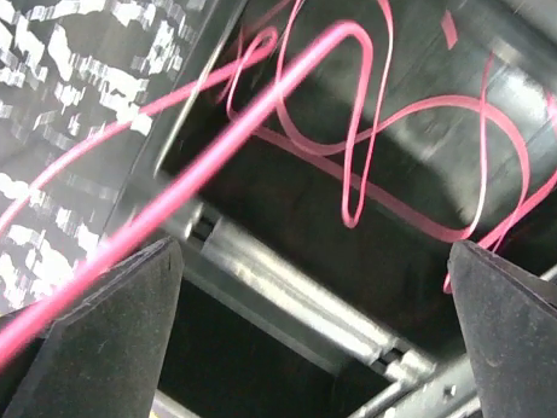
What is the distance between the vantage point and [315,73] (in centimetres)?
21.8

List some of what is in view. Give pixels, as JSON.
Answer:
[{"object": "pink cable", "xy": [415, 105]}]

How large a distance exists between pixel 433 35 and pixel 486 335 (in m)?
0.133

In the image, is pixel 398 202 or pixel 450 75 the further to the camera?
pixel 398 202

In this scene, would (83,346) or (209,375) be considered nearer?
(83,346)

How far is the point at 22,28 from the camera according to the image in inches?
10.18

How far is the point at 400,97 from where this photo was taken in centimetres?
21.2

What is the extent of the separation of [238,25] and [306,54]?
0.254ft

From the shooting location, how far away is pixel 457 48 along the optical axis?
0.635 feet

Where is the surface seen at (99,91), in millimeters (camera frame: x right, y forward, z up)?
(-97, 263, 64)

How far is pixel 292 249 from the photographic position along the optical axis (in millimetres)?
196

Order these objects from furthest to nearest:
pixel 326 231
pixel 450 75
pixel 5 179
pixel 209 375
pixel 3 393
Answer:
pixel 5 179
pixel 209 375
pixel 326 231
pixel 450 75
pixel 3 393

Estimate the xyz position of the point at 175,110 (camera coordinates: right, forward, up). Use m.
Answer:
(-0.034, 0.161, 0.033)

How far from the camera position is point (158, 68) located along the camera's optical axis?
9.62 inches

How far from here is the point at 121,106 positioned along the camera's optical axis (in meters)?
0.264

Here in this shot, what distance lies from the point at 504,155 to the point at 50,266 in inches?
12.18

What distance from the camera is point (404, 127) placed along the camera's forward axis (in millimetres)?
218

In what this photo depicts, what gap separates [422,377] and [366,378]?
0.095m
